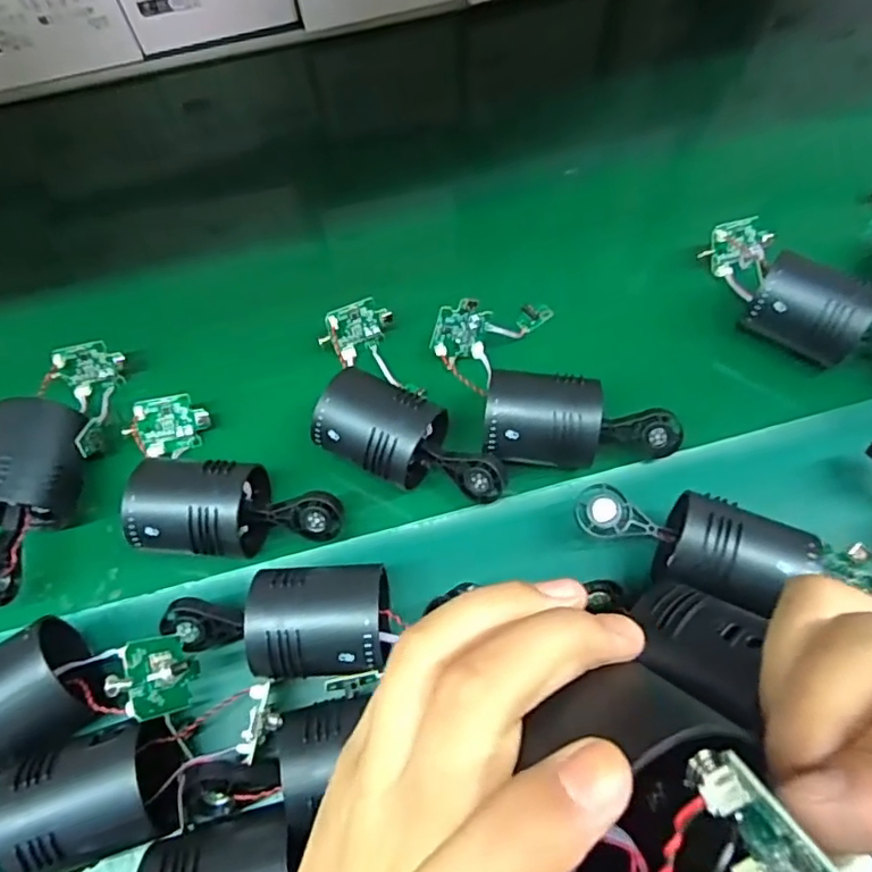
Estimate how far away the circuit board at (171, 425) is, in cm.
41.2
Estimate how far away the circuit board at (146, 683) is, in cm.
30.3
